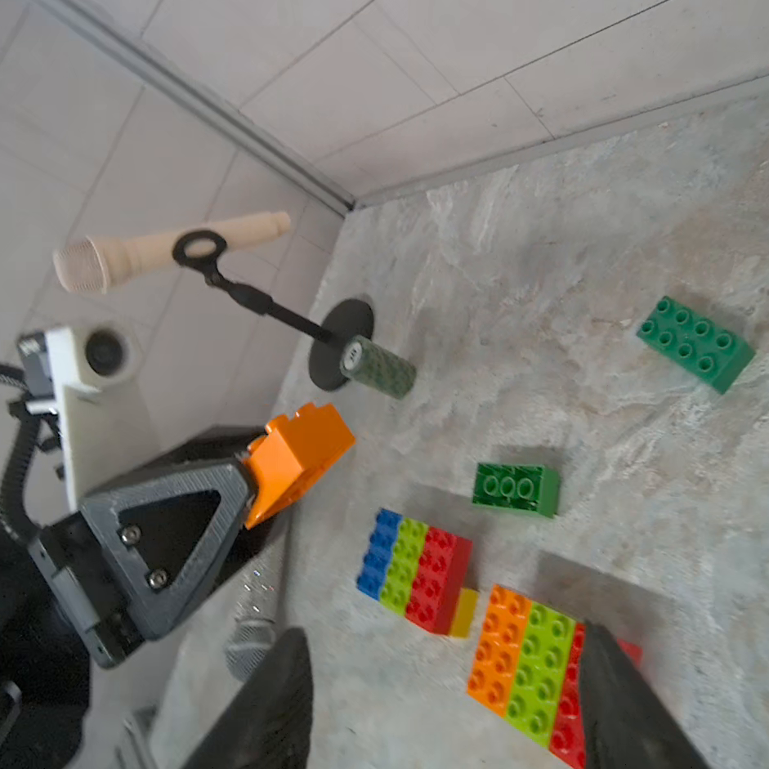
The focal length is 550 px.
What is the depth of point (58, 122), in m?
0.665
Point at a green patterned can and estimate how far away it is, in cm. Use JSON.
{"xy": [370, 366], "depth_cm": 54.6}
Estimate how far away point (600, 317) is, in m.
0.443
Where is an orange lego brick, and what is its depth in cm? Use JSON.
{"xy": [495, 663], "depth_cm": 34.4}
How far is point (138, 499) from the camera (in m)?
0.246
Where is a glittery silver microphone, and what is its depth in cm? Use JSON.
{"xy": [239, 649], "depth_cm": 54.0}
